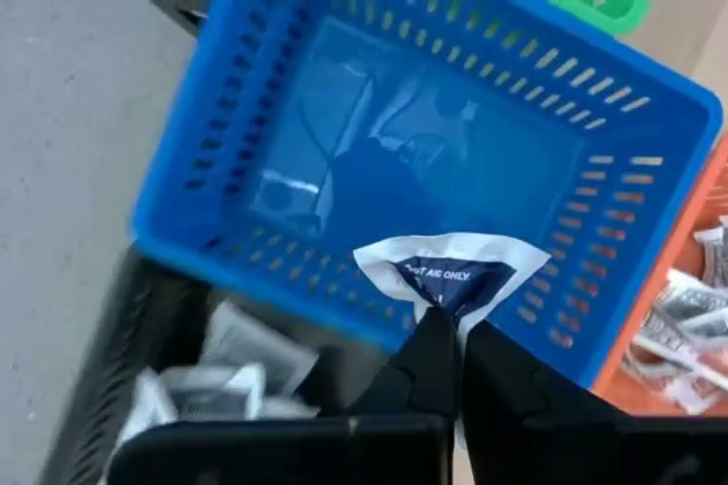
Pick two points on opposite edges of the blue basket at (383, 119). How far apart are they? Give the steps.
Actual size ≈ 15.1 cm
Edges: (189, 69), (658, 249)
Apparent size = √((658 - 189)² + (249 - 69)²) = 502 px
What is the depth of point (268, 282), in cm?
13.6
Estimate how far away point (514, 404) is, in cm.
6.1
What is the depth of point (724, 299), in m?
0.181
